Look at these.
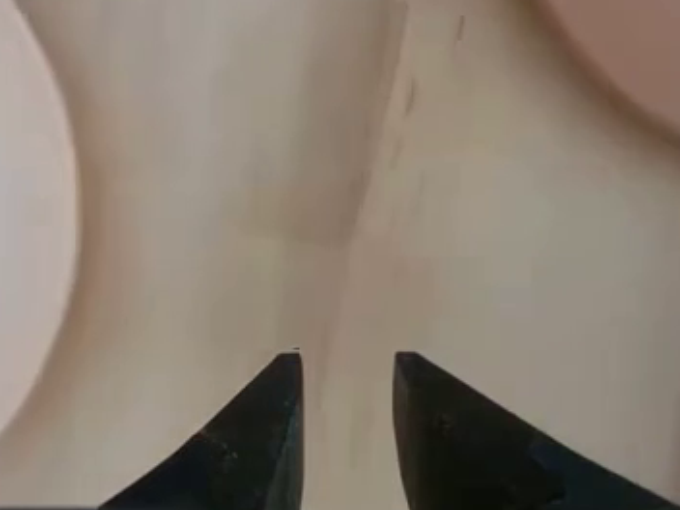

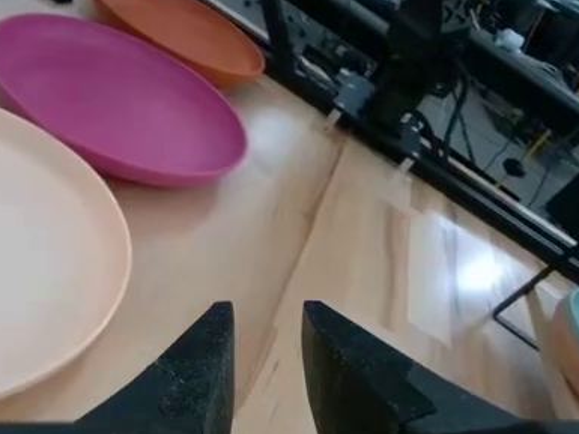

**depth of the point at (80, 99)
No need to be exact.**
13 inches

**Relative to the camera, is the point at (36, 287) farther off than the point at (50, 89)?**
no

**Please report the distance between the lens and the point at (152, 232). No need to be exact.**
11 inches

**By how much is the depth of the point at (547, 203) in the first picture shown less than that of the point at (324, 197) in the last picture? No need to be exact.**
10 inches

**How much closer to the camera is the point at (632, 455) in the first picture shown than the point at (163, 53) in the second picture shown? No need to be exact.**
9 inches

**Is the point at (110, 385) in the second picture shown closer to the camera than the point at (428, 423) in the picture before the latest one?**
no

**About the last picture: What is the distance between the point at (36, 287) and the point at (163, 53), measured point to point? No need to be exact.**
11 inches

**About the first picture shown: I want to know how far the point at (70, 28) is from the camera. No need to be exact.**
7 inches

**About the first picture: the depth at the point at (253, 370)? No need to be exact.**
7 inches

